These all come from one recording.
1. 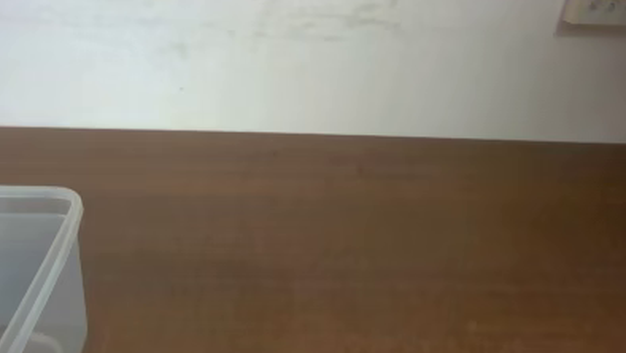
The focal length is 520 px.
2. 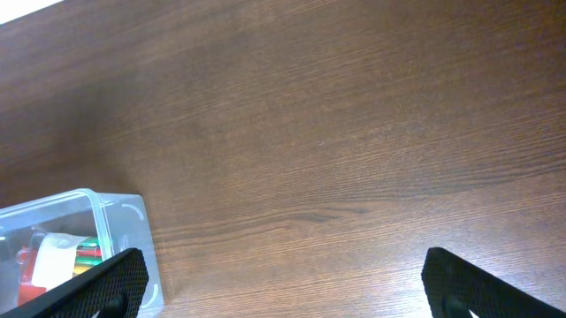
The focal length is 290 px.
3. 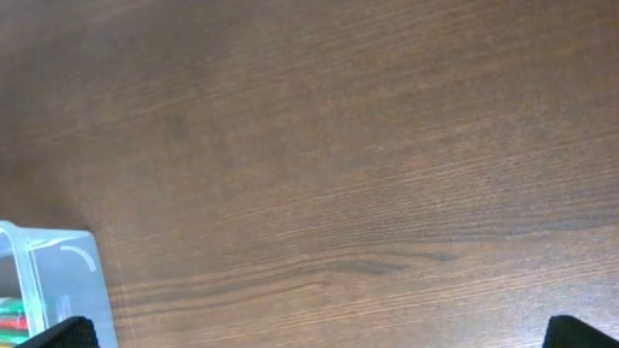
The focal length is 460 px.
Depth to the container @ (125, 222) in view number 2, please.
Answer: That's 34.6 cm.
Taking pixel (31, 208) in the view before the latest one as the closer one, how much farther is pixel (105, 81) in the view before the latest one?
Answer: Roughly 11.4 cm.
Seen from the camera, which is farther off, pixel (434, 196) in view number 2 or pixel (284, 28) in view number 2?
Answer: Pixel (284, 28) in view number 2 lies farther out.
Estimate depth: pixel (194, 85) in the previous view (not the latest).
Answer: That's 40.9 cm.
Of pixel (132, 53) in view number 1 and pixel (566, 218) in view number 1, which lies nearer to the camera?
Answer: Pixel (566, 218) in view number 1, I think.
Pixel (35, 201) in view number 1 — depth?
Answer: Roughly 27.5 cm.
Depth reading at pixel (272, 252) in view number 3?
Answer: I'd estimate 37.8 cm.
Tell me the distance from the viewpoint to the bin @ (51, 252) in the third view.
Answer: I'd say 34.1 cm.
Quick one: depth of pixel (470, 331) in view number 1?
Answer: Maybe 35.6 cm.
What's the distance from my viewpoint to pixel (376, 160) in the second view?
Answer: 35.6 cm, roughly.
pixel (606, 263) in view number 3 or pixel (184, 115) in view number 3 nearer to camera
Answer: Pixel (606, 263) in view number 3 is closest.
